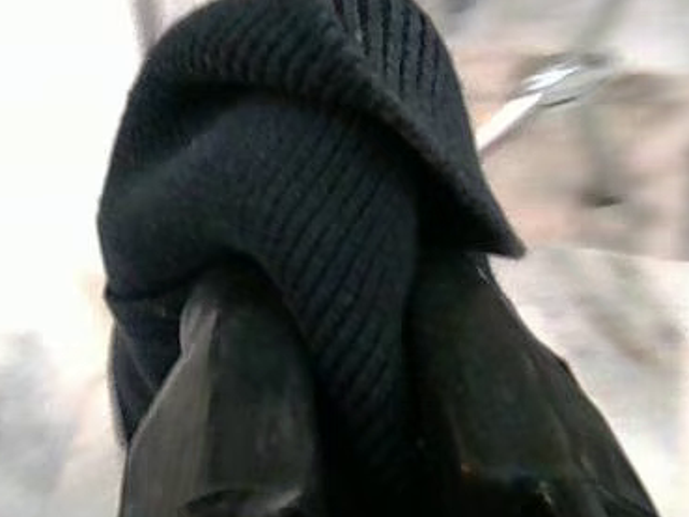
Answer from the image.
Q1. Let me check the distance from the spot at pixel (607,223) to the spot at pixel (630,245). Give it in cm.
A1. 4.1 centimetres.

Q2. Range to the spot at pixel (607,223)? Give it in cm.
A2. 103.8 centimetres.

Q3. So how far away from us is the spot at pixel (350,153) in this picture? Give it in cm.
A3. 6.7 centimetres.

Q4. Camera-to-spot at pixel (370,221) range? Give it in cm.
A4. 6.5 centimetres.

